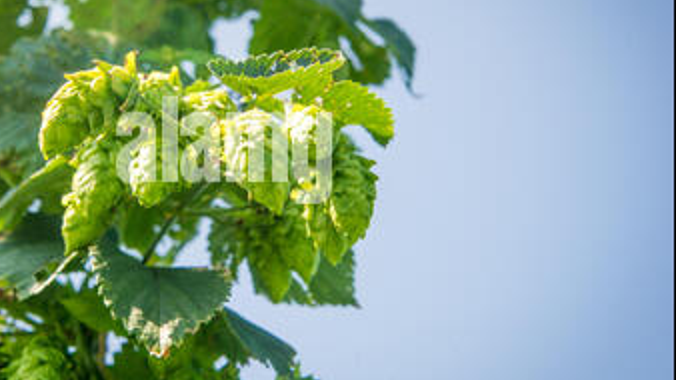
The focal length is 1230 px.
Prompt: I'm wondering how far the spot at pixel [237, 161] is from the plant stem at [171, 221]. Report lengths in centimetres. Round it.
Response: 9 cm

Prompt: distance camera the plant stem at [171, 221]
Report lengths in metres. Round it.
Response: 0.41 m

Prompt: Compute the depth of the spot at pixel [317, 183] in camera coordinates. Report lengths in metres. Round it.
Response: 0.33 m

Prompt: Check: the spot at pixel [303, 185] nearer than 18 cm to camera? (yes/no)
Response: no

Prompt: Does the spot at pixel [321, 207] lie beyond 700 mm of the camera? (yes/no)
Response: no

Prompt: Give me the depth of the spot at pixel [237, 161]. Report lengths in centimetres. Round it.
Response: 33 cm

